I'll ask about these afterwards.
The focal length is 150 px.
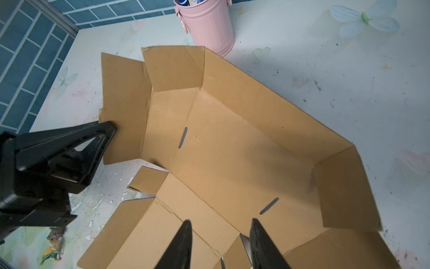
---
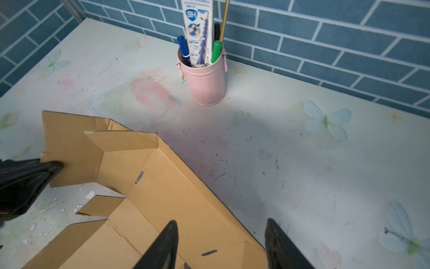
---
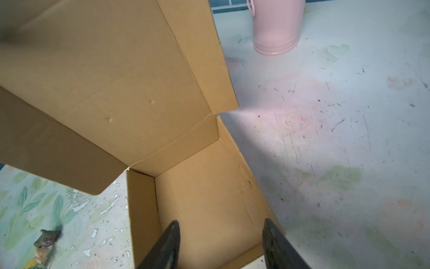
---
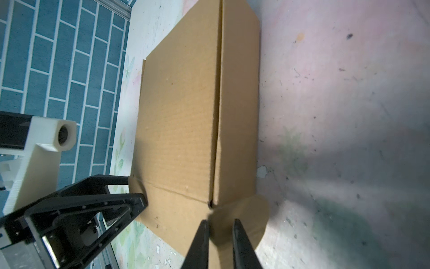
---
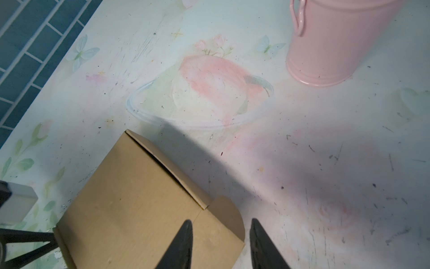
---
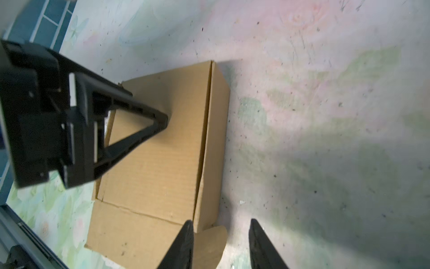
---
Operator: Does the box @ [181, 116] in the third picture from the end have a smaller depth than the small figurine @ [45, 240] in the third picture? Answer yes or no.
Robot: yes
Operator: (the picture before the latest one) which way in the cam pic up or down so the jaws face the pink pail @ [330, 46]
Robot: up
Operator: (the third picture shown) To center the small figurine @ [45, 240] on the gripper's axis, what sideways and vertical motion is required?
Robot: left: 0.284 m and down: 0.160 m
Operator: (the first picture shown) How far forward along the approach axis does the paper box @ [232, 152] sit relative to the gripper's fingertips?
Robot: 0.108 m
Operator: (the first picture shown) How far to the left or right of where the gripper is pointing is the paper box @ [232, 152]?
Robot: right: 0.020 m
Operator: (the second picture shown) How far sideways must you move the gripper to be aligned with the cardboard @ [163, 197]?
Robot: left: 0.077 m
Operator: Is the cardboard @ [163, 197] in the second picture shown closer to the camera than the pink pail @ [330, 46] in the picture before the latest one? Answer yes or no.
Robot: no
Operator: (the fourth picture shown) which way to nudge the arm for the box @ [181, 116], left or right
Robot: left
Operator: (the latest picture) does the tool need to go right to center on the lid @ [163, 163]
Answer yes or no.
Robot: no
